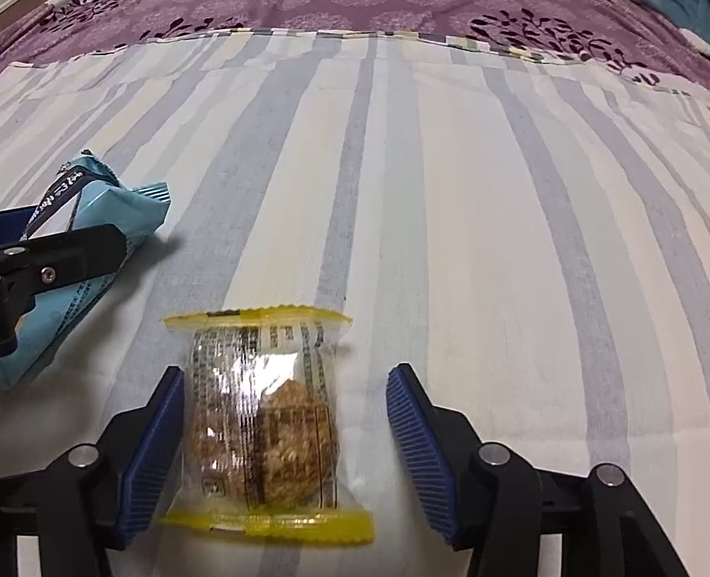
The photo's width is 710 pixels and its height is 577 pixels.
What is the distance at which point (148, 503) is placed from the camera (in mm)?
71

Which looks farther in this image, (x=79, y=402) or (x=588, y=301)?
(x=588, y=301)

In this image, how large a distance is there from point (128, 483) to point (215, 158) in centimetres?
17.8

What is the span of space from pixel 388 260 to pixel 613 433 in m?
0.106

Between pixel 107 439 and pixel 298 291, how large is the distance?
0.088m

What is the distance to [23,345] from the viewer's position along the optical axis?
0.389ft

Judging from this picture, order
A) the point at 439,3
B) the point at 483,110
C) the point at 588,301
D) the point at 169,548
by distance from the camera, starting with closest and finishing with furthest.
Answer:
the point at 169,548
the point at 588,301
the point at 483,110
the point at 439,3

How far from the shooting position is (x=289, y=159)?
0.201 meters

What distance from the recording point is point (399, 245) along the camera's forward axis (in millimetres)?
165

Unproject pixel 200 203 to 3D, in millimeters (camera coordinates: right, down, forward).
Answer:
(-71, -39, 180)

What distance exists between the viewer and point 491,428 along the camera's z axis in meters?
0.120

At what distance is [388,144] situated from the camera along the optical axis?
8.26 inches

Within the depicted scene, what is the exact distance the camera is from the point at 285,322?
12.5 cm

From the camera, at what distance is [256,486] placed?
99 millimetres

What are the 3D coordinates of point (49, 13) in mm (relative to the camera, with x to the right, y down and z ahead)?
(-706, -667, 633)

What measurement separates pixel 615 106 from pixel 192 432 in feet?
1.186

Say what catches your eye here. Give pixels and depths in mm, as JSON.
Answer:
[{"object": "blue bag", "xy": [135, 211], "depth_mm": 140}]
